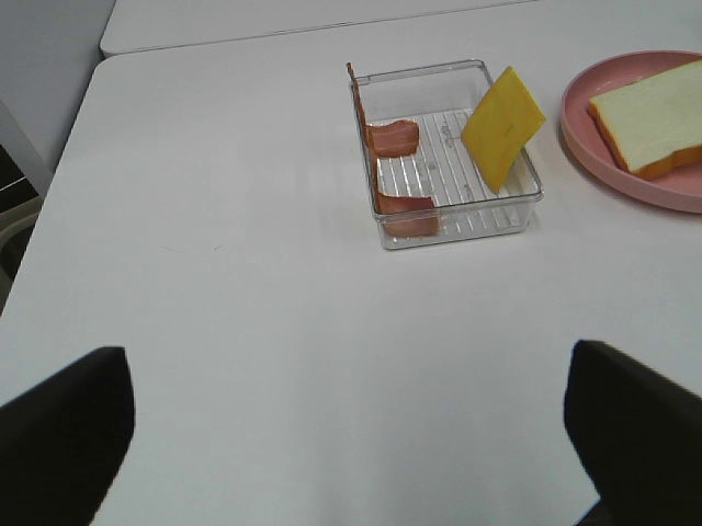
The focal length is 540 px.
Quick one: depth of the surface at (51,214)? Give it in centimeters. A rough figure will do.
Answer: Depth: 52 cm.
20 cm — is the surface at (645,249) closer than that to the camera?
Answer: no
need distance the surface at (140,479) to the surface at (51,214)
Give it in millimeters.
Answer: Estimated: 287 mm.
